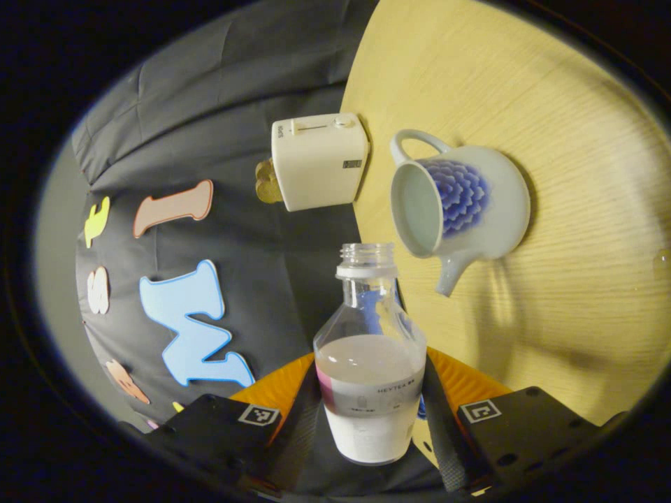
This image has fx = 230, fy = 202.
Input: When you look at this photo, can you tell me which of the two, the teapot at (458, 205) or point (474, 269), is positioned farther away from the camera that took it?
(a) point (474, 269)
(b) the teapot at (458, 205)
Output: a
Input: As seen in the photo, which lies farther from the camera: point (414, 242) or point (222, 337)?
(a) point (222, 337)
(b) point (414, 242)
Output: a
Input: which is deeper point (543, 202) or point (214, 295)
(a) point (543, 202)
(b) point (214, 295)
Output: b
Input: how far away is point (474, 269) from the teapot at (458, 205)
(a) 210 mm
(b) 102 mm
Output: b
